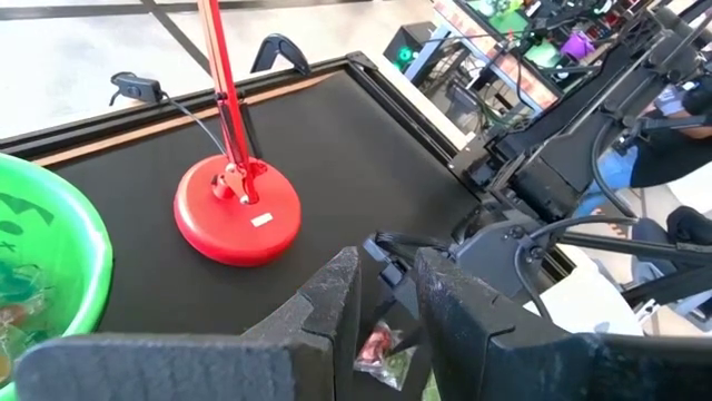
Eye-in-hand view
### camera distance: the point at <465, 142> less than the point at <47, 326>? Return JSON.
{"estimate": false}

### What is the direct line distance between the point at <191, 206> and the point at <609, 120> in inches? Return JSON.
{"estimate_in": 17.5}

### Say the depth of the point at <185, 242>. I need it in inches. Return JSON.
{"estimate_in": 15.5}

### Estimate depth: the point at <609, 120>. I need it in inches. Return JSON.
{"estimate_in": 14.1}

